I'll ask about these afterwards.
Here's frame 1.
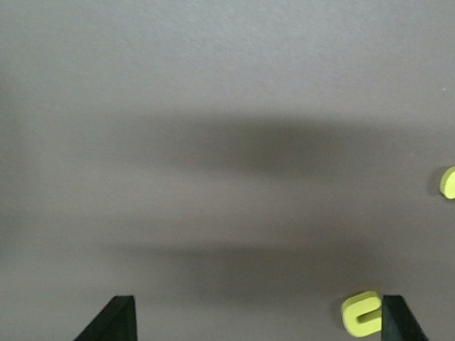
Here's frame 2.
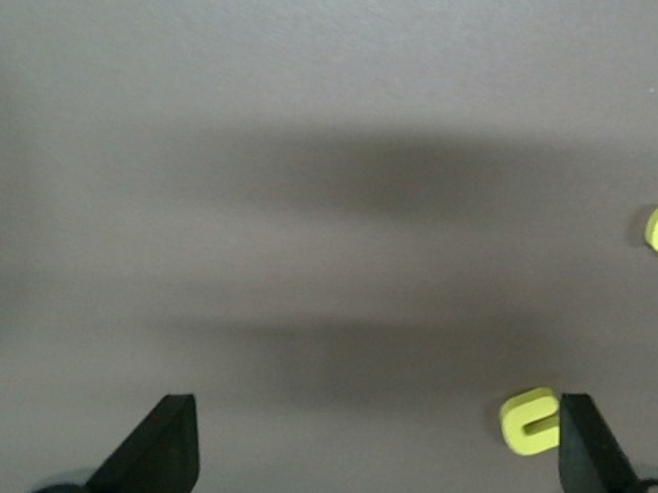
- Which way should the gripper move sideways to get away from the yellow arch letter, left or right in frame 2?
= left
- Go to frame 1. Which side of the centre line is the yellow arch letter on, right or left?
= right
